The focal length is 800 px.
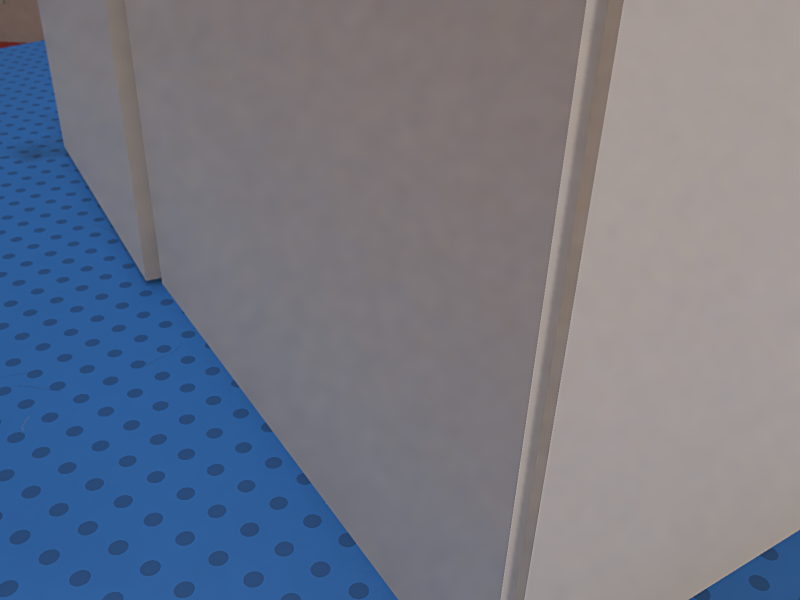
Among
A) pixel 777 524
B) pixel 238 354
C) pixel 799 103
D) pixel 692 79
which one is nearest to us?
pixel 692 79

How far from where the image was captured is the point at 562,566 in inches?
8.68

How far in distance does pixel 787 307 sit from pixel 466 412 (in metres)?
0.097

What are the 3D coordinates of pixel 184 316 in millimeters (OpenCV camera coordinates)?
(-118, 9, 436)

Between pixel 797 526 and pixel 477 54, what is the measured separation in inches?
9.61

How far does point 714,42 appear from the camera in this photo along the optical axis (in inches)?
6.18

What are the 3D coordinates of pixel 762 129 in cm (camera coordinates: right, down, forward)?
(8.2, -3.8, 17.9)

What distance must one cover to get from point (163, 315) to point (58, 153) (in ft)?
0.939

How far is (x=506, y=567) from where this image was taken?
211 mm

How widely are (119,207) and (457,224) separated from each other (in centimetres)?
35.1

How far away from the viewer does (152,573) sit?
0.285 metres

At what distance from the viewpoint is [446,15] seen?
0.571 ft

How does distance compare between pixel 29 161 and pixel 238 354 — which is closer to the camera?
pixel 238 354

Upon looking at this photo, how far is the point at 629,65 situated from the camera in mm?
147

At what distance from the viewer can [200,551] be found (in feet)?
0.967

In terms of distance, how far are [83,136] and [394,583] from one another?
1.331ft

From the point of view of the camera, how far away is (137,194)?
43.7 cm

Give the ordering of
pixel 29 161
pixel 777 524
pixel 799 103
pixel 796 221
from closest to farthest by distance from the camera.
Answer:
1. pixel 799 103
2. pixel 796 221
3. pixel 777 524
4. pixel 29 161

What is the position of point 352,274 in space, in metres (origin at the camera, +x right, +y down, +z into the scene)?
(-0.015, -0.008, 0.246)

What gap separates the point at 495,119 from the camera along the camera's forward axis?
0.553 feet

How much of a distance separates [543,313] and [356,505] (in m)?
0.147

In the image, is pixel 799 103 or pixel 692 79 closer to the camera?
pixel 692 79

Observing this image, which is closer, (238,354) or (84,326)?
(238,354)
